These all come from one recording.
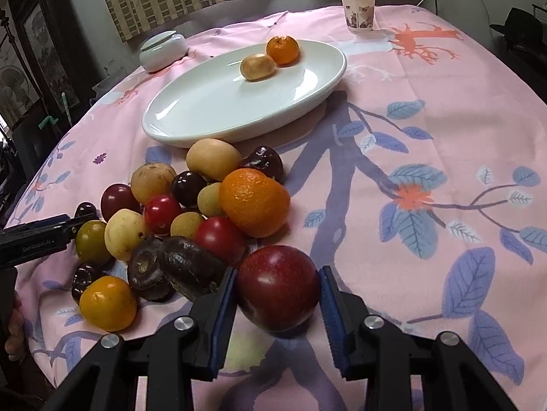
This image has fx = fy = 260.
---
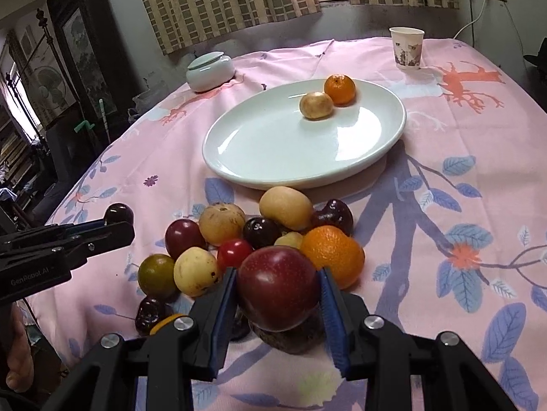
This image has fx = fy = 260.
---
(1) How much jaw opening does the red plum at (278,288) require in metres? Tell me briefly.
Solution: Approximately 0.036 m.
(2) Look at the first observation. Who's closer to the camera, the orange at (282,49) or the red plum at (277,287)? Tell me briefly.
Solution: The red plum, by the look of it.
